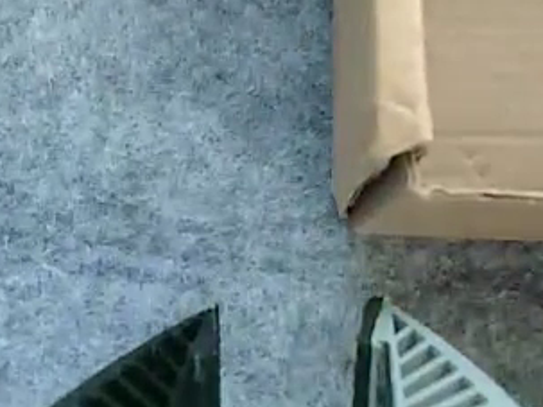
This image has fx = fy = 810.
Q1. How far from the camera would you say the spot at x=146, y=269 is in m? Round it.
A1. about 0.16m

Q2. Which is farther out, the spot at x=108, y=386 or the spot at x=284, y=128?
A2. the spot at x=284, y=128

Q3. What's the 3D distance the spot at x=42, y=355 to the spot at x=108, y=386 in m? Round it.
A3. about 0.05m

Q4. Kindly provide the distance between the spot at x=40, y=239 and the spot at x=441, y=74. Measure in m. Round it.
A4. about 0.09m

